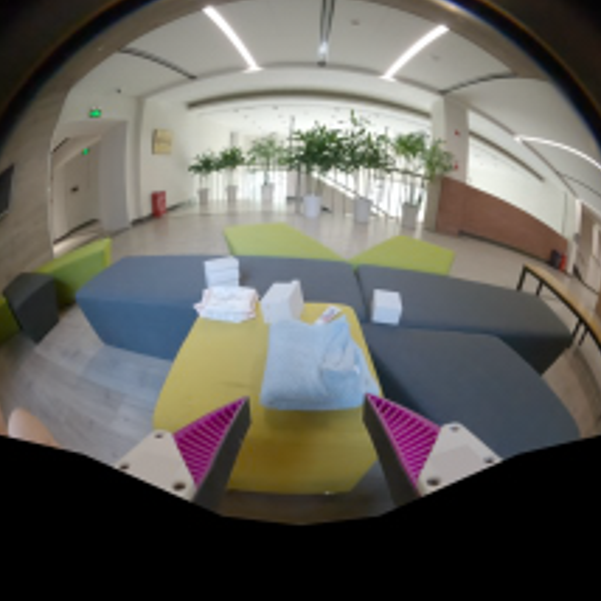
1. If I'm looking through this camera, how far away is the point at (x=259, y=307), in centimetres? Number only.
65.7
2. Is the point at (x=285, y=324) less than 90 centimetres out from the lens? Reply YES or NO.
YES
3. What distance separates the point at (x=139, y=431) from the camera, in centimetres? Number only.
66.1
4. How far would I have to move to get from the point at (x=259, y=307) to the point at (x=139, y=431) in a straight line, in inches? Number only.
26.7
